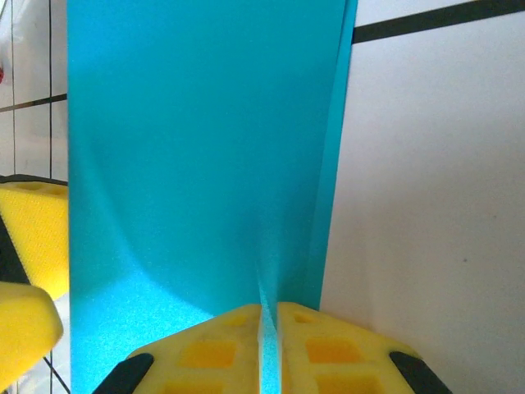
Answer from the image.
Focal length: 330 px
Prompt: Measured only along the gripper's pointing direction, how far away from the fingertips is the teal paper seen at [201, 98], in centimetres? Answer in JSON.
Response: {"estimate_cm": 4.3}

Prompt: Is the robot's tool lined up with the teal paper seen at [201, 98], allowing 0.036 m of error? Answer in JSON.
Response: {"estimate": false}

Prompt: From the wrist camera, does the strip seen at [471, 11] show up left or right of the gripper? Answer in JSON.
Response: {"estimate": "right"}

